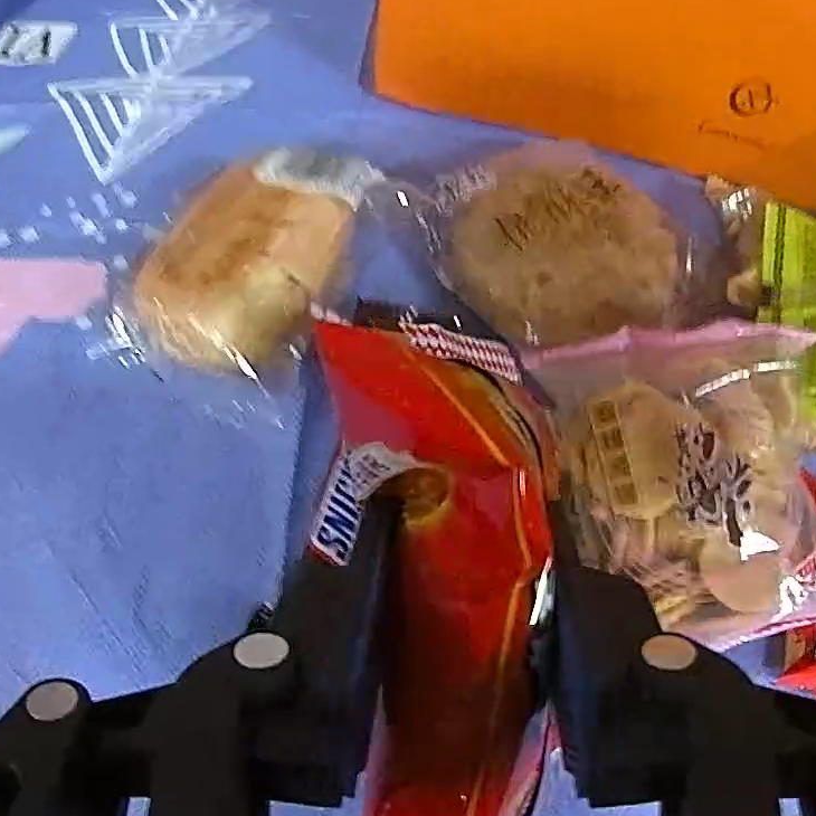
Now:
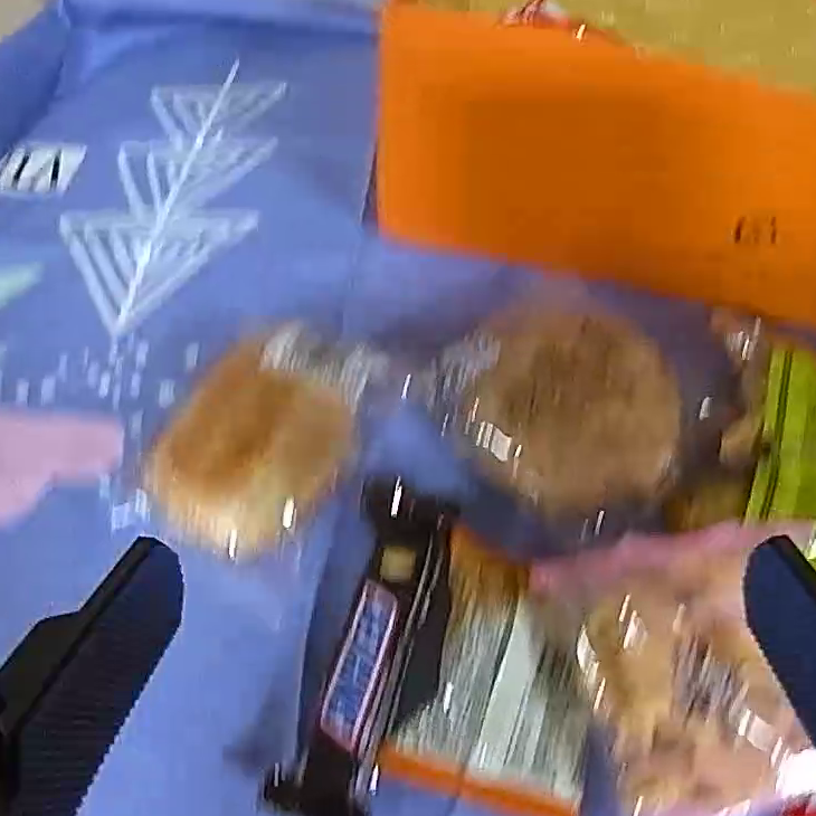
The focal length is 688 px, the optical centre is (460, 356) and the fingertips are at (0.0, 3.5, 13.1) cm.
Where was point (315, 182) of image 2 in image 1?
[310, 53]
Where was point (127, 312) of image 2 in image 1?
[115, 162]
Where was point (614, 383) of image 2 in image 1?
[609, 226]
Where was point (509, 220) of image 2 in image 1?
[507, 83]
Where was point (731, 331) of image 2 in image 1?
[726, 194]
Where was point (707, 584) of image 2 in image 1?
[709, 372]
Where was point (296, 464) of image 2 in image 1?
[292, 267]
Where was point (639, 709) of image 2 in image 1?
[640, 511]
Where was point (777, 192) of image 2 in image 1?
[774, 61]
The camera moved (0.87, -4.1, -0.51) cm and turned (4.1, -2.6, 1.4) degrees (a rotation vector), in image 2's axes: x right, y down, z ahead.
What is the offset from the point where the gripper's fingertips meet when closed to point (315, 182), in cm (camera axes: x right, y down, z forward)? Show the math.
Same point in image 1: (310, 53)
Lens distortion: too large to triangulate
Depth ≈ 33.4 cm
Right of the camera ≈ -7.3 cm
Down from the camera ≈ -8.7 cm
From the fingertips = (right, down, depth) - fingertips = (-7.3, -8.7, 33.4) - (0.0, 3.5, 13.1) = (-7.3, -12.2, 20.3) cm
Between the fingers? no
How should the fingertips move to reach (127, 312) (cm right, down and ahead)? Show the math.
Same point in image 1: (115, 162)
Lens distortion: too large to triangulate
Depth ≈ 27.4 cm
Right of the camera ≈ -14.5 cm
Down from the camera ≈ -1.9 cm
From the fingertips = (right, down, depth) - fingertips = (-14.5, -1.9, 27.4) - (0.0, 3.5, 13.1) = (-14.5, -5.4, 14.3) cm
Between the fingers? no
